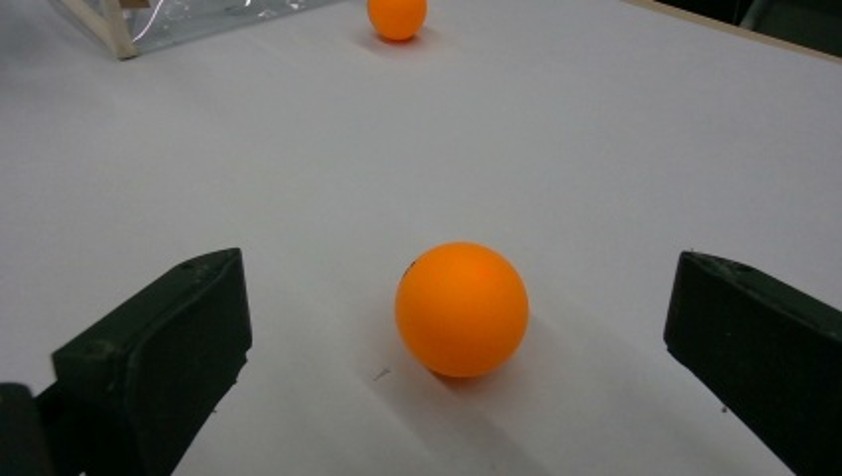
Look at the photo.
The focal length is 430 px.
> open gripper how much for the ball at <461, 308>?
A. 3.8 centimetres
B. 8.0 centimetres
A
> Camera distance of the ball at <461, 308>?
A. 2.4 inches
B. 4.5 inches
B
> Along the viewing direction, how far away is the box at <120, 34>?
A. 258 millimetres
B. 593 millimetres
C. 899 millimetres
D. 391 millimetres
A
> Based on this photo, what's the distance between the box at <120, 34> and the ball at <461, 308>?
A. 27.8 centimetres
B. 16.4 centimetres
A
